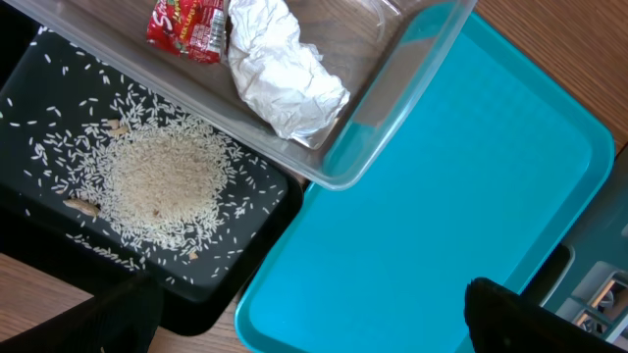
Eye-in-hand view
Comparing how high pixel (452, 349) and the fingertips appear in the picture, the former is lower.
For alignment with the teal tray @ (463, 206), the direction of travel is right.
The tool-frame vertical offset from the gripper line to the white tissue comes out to 20 mm up.
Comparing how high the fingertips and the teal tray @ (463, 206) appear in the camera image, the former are lower.
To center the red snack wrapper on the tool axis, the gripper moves 105 mm left and 71 mm up.
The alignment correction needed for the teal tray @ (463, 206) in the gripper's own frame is 170 mm right and 118 mm down.
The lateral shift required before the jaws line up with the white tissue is 18 mm left.
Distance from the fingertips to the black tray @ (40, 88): 304 mm.
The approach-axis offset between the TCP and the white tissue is 191 mm.
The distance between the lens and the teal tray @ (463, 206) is 365 mm.
